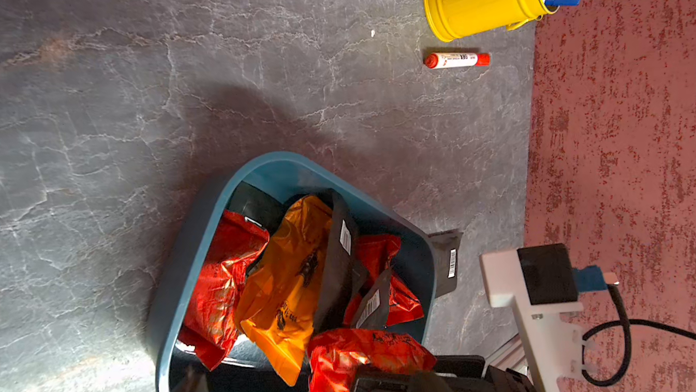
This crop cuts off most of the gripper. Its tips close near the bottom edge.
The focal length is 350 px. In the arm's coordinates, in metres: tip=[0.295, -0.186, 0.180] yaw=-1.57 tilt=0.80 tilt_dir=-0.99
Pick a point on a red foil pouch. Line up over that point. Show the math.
Red foil pouch: pixel (239, 242)
Spot straight below the gripper: (136, 266)
Error right in the picture ≈ 0.048 m
Error up in the picture ≈ 0.015 m
Picture right, in the arm's axes = (cos(yaw), sin(yaw)) = (cos(-1.57), sin(-1.57)) = (0.001, -1.000)
Picture up, in the arm's axes = (-sin(yaw), cos(yaw)) = (1.000, 0.001)
Move = error right · picture right + error up · picture up = 0.048 · (0.001, -1.000) + 0.015 · (1.000, 0.001) = (0.015, -0.048) m
Goal = tip + move = (0.295, -0.186) + (0.015, -0.048) = (0.310, -0.234) m
Distance to move = √(0.015² + (-0.048)²) = 0.050 m
Lined up to begin with (within 0.02 m)? 0.050 ≥ 0.02, so no
